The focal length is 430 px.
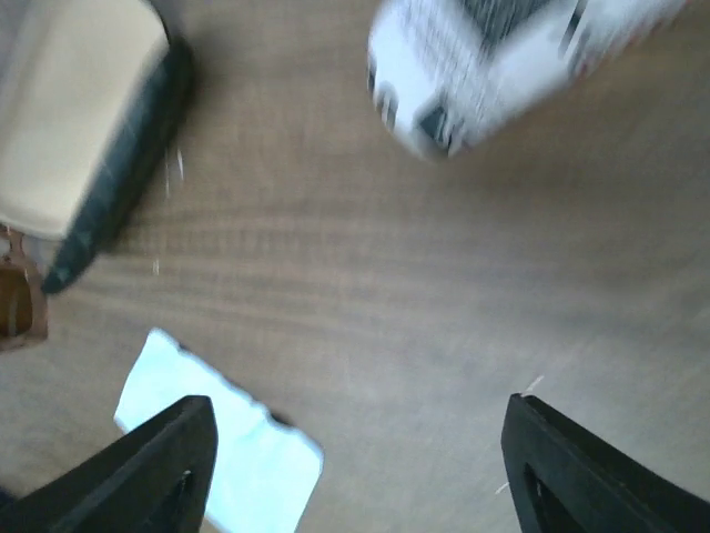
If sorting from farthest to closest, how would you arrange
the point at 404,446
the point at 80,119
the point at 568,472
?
1. the point at 80,119
2. the point at 404,446
3. the point at 568,472

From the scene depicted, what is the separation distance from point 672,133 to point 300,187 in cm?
15.0

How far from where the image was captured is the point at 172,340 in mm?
259

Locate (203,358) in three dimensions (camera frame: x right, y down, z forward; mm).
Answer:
(-86, 53, 250)

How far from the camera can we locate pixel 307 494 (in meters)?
0.226

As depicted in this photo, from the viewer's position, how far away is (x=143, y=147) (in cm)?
20.4

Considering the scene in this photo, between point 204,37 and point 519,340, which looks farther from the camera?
point 204,37

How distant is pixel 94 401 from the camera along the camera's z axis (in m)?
0.298

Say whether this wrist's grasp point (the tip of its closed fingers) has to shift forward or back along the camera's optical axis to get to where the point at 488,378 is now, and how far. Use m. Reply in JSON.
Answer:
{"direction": "forward", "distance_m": 0.086}

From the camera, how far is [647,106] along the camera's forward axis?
148mm

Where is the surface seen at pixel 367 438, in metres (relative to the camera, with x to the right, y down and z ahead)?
(0.007, 0.083, 0.208)

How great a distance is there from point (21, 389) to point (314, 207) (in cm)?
30.0

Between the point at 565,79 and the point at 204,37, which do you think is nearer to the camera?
the point at 565,79

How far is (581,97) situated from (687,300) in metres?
0.081

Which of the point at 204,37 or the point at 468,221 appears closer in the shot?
the point at 468,221

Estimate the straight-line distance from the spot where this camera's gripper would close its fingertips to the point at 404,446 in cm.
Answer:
11.8

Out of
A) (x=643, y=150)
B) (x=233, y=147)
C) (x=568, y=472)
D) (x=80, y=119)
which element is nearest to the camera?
(x=568, y=472)

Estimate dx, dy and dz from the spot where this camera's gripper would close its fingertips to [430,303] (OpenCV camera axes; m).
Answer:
(0.032, -0.018, 0.093)

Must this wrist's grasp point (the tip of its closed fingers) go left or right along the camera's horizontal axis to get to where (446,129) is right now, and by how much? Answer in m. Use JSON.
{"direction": "right", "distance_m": 0.031}

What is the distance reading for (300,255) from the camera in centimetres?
21.5

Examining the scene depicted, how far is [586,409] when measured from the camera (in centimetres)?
16.6

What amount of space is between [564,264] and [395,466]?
0.119 metres

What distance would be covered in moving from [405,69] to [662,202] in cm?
10.1

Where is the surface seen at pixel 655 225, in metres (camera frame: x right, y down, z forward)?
(0.106, -0.014, 0.151)

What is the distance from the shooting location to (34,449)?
1.102ft

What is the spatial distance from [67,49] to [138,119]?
0.143 m

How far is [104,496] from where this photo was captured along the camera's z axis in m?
0.061
